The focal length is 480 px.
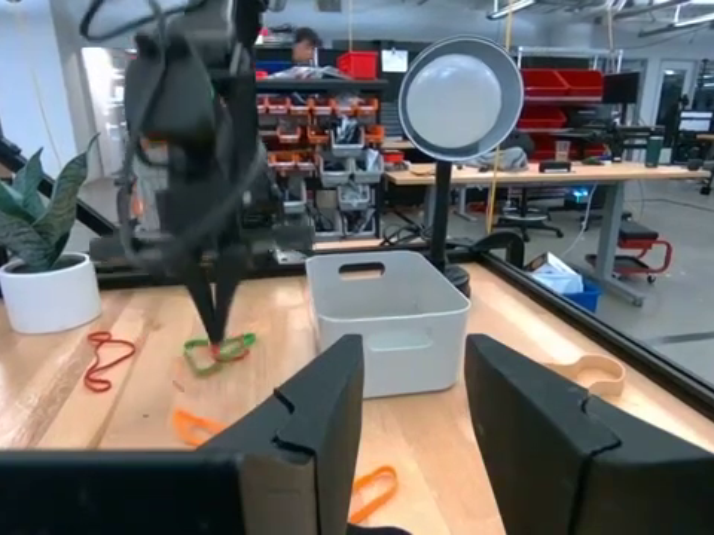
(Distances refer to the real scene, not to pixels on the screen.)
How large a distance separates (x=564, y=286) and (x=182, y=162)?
2343 mm

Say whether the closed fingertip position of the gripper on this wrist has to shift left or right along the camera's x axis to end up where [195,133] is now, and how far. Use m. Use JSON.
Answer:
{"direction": "left", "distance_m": 0.124}

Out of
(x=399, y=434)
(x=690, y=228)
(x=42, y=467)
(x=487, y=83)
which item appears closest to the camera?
(x=42, y=467)

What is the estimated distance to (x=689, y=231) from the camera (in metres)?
4.276

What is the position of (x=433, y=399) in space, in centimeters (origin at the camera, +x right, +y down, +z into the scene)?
(6.9, 11.8, 42.9)

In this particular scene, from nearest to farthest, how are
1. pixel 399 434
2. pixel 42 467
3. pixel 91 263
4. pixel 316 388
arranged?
pixel 42 467 → pixel 316 388 → pixel 399 434 → pixel 91 263

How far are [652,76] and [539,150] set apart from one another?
2.817 meters

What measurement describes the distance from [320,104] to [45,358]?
6.435 ft

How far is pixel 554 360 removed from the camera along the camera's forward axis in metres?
0.493

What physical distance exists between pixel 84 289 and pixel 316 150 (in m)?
1.824

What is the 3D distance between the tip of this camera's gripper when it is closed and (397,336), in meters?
0.309

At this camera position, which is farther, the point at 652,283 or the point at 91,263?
the point at 652,283

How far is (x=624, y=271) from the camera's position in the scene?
311.1cm

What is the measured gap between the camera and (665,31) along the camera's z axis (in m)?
4.792

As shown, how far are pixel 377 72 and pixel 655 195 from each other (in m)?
4.551

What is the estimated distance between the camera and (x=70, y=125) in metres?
4.673

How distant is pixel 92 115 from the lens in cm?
468.0

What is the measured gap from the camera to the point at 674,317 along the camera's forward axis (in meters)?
2.587

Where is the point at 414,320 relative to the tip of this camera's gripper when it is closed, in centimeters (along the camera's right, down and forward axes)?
(3.6, 2.6, 30.1)

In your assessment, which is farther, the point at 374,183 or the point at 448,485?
the point at 374,183

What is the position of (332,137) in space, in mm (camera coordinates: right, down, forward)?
(-116, -615, 2282)

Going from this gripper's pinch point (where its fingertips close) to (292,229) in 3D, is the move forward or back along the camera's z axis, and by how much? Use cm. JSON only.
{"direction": "forward", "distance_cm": 30.6}

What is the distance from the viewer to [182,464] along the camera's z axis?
0.035 metres

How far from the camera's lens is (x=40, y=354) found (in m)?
0.518

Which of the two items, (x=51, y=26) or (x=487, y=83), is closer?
(x=487, y=83)

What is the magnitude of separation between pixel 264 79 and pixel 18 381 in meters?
1.997

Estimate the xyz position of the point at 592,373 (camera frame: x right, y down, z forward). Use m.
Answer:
(0.232, 0.105, 0.467)
